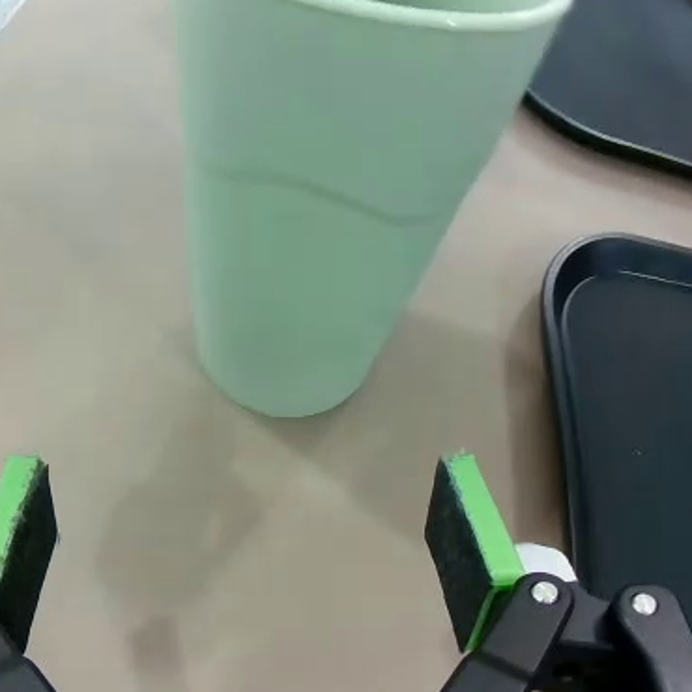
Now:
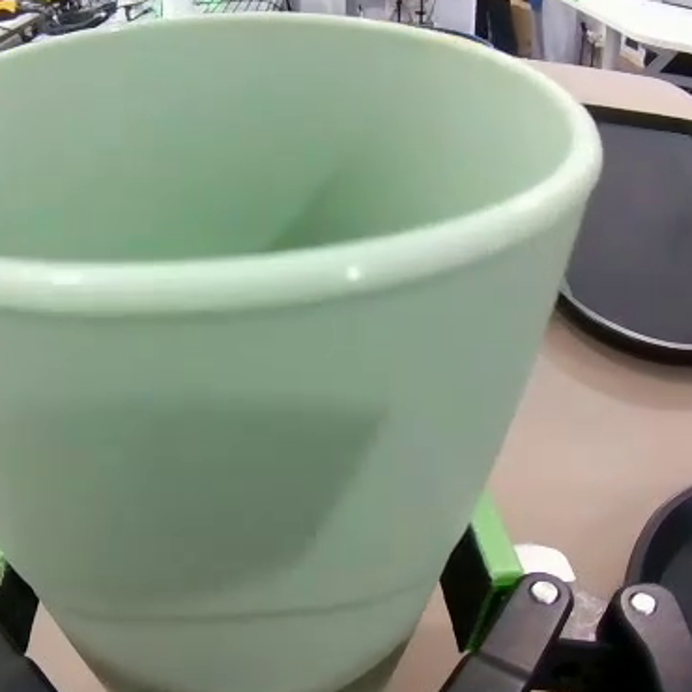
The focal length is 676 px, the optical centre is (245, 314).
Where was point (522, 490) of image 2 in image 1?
[473, 215]
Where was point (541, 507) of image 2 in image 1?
[486, 229]
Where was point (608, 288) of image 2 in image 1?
[559, 87]
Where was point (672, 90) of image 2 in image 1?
out of view
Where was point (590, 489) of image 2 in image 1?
[524, 224]
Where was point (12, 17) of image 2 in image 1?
out of view
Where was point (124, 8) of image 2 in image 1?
out of view
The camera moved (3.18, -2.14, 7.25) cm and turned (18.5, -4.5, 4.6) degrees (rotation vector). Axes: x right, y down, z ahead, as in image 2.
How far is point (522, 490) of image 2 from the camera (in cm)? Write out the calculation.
In image 1: (473, 215)
Lens distortion: too large to triangulate
Depth: about 21.9 cm
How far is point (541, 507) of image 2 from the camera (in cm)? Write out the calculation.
In image 1: (486, 229)
Lens distortion: too large to triangulate
Depth: about 21.2 cm
